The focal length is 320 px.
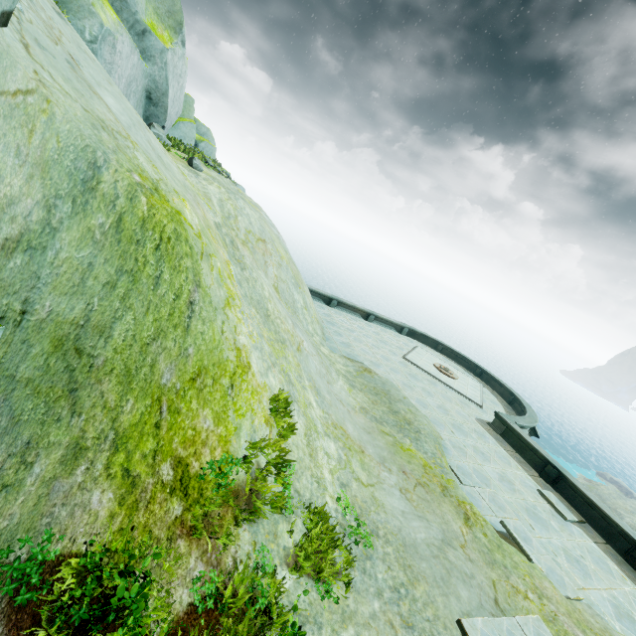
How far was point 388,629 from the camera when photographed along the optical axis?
523 cm

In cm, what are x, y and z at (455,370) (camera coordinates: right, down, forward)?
(1091, 413, 2520)

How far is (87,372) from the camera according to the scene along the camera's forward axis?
3768 mm

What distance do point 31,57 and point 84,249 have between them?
2.15 meters

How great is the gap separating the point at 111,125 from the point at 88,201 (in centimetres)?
147

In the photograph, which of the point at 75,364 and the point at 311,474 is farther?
the point at 311,474

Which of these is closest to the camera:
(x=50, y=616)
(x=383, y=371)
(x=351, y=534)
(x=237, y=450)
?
(x=50, y=616)

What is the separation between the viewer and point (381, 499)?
7.89 meters

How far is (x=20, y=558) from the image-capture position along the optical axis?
3133 millimetres

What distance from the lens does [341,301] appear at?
84.0 ft

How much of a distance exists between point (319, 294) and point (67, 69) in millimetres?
21202

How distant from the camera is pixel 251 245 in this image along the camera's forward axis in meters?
13.8

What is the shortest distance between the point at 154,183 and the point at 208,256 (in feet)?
4.19

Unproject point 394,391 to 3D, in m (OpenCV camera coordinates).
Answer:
(3.56, 3.42, 14.88)

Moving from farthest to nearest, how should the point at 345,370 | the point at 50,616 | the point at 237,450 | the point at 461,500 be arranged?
the point at 345,370, the point at 461,500, the point at 237,450, the point at 50,616

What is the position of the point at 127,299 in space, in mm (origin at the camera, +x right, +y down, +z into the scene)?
(-2383, -230, 3982)

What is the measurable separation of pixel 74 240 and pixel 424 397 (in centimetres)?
1688

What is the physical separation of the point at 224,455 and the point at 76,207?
3.89 m

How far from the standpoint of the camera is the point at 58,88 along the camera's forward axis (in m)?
3.68

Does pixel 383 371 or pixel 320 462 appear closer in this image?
pixel 320 462

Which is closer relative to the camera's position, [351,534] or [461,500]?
[351,534]

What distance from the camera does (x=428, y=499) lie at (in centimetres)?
880

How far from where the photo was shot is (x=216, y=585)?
4254 millimetres
